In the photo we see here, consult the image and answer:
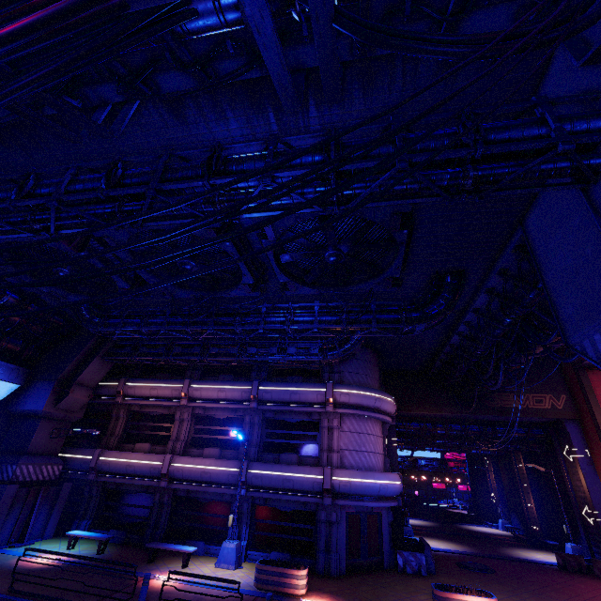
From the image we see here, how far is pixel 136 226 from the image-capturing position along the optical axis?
7.22 metres

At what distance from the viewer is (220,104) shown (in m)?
7.77

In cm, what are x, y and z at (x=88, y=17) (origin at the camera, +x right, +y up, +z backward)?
(-195, 261, -277)

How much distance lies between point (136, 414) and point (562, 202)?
83.9 ft

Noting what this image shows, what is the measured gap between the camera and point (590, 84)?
5422 mm

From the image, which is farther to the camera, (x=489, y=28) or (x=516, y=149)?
(x=489, y=28)

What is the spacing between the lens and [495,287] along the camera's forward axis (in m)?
13.7

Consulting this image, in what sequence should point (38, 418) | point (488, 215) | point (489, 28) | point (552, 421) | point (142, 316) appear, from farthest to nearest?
point (552, 421)
point (38, 418)
point (142, 316)
point (488, 215)
point (489, 28)

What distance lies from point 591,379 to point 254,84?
2946 cm

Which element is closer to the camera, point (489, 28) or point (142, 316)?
point (489, 28)

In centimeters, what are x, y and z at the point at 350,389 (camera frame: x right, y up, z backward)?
(311, -550, -1861)

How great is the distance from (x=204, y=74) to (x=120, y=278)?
10.2m

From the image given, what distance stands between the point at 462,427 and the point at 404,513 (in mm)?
8817

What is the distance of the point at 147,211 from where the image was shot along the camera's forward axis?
2.09m

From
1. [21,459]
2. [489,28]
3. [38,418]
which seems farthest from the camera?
[38,418]

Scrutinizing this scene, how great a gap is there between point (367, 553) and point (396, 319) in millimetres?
13568

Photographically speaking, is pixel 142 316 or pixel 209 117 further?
pixel 142 316

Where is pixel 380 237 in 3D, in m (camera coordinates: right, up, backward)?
(2.90, 2.29, -10.84)

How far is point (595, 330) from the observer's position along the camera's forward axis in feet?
24.3

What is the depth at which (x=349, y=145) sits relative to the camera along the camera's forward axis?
595 cm

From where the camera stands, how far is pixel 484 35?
306 cm

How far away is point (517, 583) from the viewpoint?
1602 cm

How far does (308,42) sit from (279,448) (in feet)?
63.1
